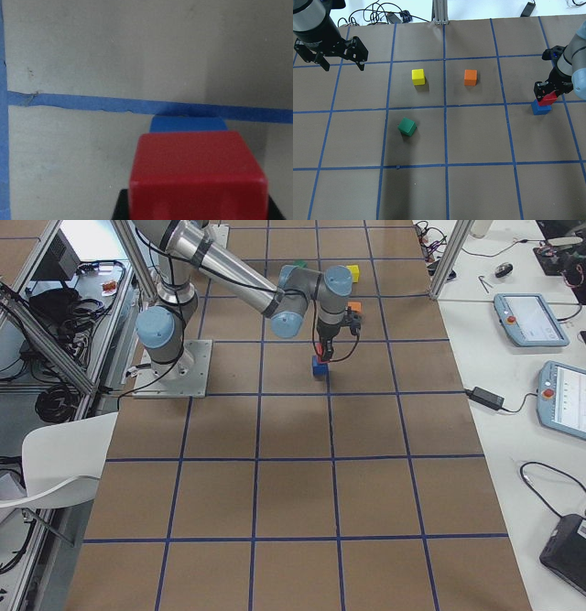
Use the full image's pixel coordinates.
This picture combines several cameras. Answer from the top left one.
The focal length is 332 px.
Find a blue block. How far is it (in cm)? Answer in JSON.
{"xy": [188, 124], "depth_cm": 21.0}
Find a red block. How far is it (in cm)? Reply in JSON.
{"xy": [198, 186], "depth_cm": 12.2}
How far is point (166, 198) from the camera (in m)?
0.122
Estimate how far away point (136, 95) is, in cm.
22.2
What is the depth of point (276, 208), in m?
0.133
